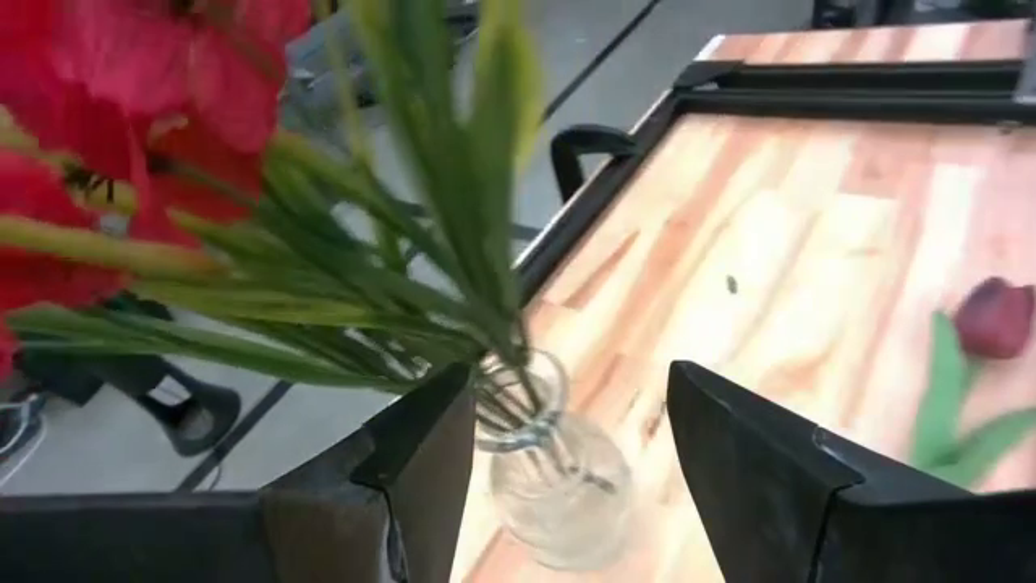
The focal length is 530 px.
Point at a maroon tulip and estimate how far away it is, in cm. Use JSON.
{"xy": [994, 313], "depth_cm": 28.1}
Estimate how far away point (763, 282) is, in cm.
39.0
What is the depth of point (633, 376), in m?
0.369
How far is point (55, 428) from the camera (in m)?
2.060
